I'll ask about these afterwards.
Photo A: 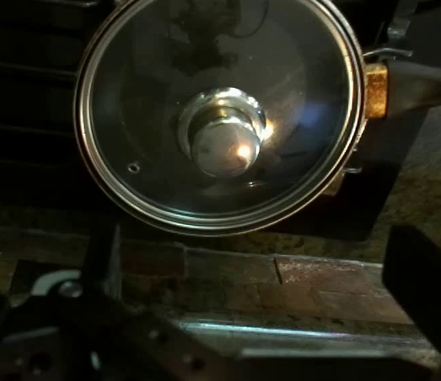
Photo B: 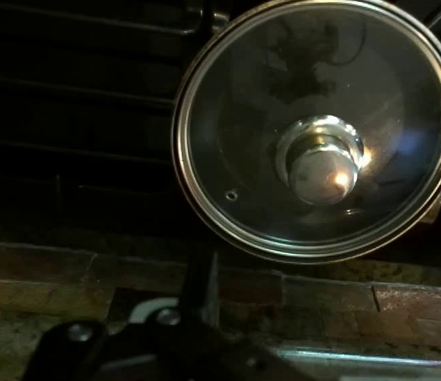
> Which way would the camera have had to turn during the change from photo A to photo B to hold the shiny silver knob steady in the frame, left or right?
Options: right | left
right
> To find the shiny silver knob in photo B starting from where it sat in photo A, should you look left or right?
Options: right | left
right
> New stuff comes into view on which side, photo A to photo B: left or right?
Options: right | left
left
